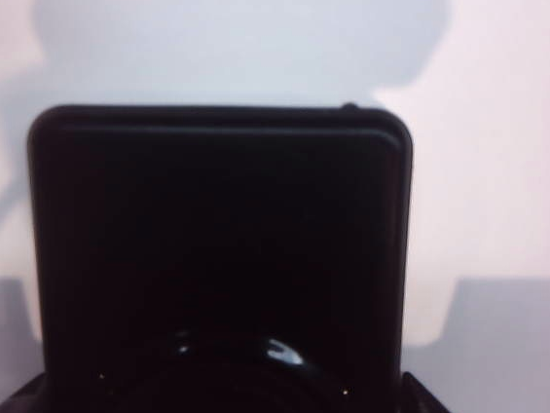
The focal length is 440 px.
[request] What's the 3D distance point column 56, row 127 to point column 125, row 120? Give it in mm. Use a full sentence.
[reply] The vector from point column 56, row 127 to point column 125, row 120 has a length of 12 millimeters.
[request] In three-dimensional space, how far apart are point column 18, row 77 and point column 297, row 228? Give it in mm. Use a full sentence.
[reply] The 3D distance between point column 18, row 77 and point column 297, row 228 comes to 65 millimeters.
[request] Camera distance of point column 18, row 77? Give it in mm. Use a full sentence.
[reply] Seen from the camera, point column 18, row 77 lies at a depth of 90 millimeters.
[request] Depth of point column 180, row 140 from the viewer? Give it in mm. Use a full sentence.
[reply] The depth at point column 180, row 140 is 79 millimeters.
[request] Distance from point column 180, row 140 to point column 318, row 38? Give it in mm. Use a full sentence.
[reply] The distance separating point column 318, row 38 and point column 180, row 140 is roughly 36 millimeters.
[request] Estimate how far from the lens point column 297, row 228 is. Give it in mm. Use a full sentence.
[reply] The distance between the camera and point column 297, row 228 comes out to 81 millimeters.
[request] Tell me how far into the scene point column 404, row 142 sits, measured from the camera. Give it in mm. Use a full sentence.
[reply] In this image, the depth of point column 404, row 142 is roughly 81 millimeters.
[request] How far back from the lens is point column 318, row 38? Give it in mm. Use a full sentence.
[reply] The distance between the camera and point column 318, row 38 comes out to 90 millimeters.
